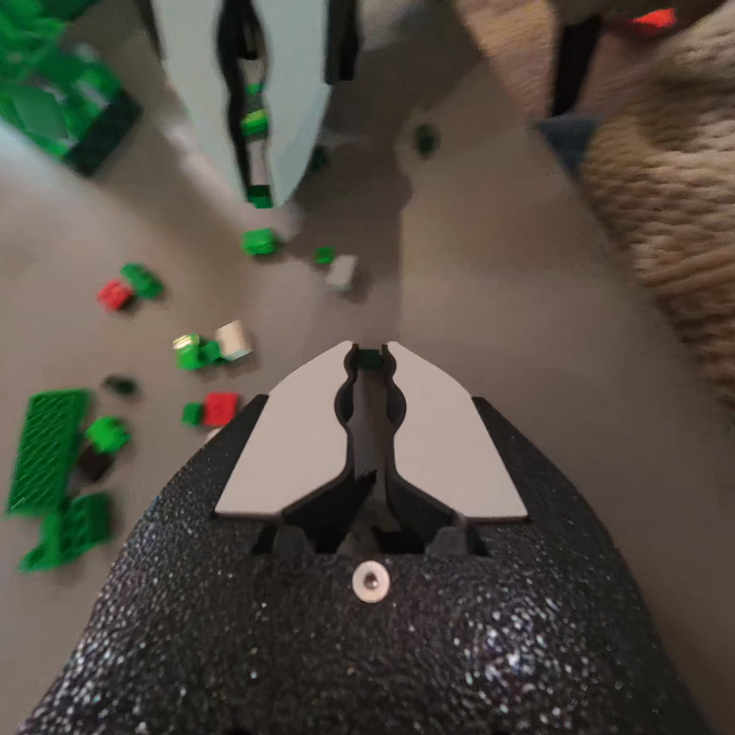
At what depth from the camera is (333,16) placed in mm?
115

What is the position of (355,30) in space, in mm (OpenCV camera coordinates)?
(-6, -168, 154)

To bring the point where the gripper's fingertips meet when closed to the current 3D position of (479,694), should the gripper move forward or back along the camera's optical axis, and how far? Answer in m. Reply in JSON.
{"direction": "back", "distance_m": 0.105}

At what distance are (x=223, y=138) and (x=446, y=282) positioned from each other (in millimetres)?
121

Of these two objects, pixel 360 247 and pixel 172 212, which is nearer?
pixel 360 247

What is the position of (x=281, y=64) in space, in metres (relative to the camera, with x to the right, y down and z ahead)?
(-0.034, -0.121, 0.123)

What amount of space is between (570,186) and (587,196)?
85 mm

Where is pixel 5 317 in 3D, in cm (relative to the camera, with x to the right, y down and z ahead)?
(-23.7, -3.3, 20.2)

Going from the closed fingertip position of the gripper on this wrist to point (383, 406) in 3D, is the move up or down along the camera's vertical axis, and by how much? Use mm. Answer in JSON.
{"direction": "down", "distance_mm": 27}

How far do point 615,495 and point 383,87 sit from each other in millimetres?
245

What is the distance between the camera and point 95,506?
14.9cm

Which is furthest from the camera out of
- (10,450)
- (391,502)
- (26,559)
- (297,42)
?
(10,450)

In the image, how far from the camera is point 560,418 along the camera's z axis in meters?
0.128

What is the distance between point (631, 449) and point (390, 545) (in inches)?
4.05

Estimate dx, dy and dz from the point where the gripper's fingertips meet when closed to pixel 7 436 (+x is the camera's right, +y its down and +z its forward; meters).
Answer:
(-0.209, 0.050, 0.035)

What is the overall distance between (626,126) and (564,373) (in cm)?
19.2

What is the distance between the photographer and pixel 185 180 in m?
0.200

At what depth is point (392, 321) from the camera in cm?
15.2

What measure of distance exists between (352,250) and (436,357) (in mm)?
74

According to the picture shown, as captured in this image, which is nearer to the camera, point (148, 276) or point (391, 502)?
point (391, 502)

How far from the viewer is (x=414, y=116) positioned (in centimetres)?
17.8

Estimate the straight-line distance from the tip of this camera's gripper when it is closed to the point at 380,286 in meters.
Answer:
0.035

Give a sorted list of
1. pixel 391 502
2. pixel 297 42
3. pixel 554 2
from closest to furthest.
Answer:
pixel 391 502, pixel 297 42, pixel 554 2

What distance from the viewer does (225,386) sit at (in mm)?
160

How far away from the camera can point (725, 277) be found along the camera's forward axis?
13.4cm

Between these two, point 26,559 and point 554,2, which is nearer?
point 26,559

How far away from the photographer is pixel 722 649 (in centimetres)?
10.2
